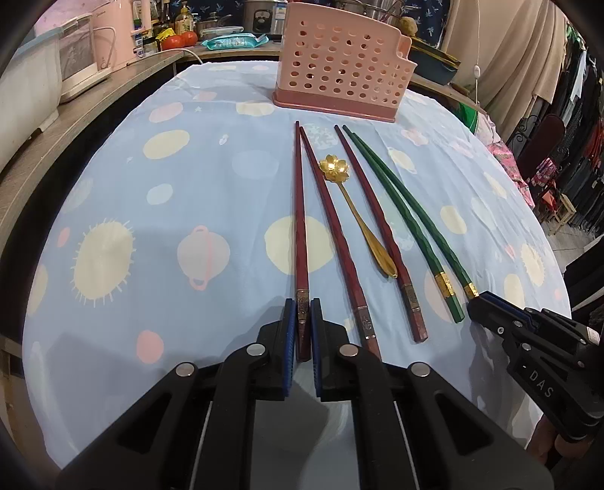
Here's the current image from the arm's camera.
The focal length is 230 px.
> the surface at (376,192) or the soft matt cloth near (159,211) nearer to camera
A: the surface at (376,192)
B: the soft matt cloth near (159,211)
B
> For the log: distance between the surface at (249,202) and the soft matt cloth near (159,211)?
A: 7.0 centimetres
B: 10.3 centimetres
A
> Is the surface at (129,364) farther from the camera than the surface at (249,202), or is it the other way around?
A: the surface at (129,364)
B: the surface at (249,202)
B
